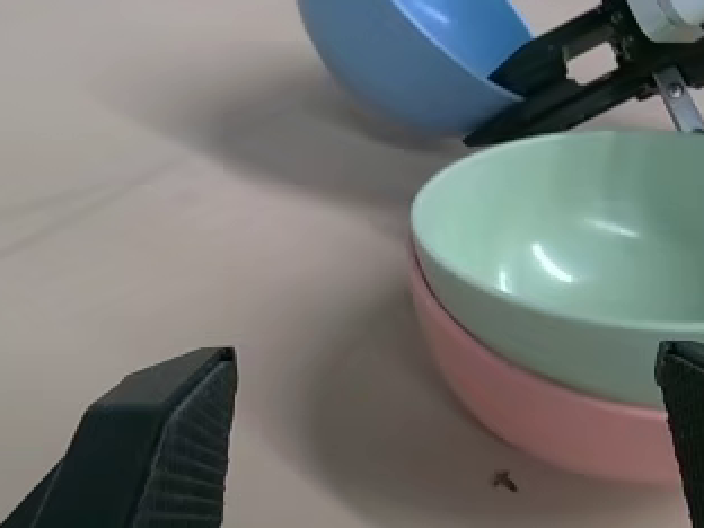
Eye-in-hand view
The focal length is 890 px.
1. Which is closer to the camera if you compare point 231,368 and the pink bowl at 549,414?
point 231,368
